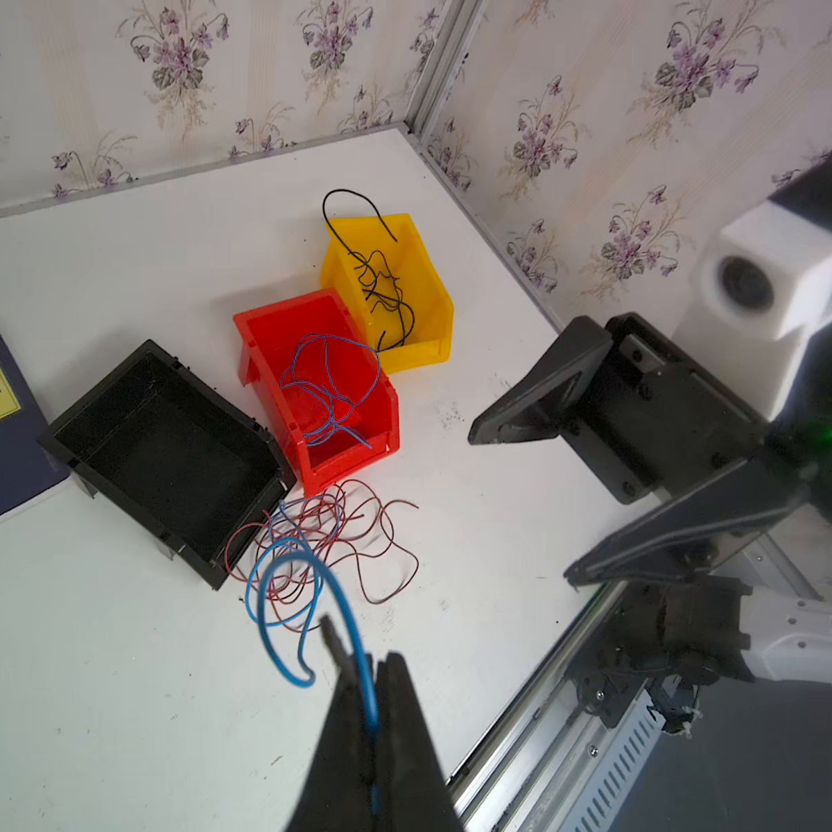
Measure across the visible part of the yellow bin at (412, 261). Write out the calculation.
Physical span: about 18.9 cm
Opposite edges: (349, 218), (422, 365)
Span in pixels = sqrt((422 - 349)^2 + (365 - 218)^2) = 164 px
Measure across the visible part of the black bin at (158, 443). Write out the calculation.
Physical span: about 17.2 cm
Opposite edges: (93, 387), (254, 521)
Span in pixels = sqrt((254 - 93)^2 + (521 - 387)^2) = 209 px
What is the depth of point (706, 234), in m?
0.626
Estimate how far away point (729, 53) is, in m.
0.540
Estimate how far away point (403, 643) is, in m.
0.472
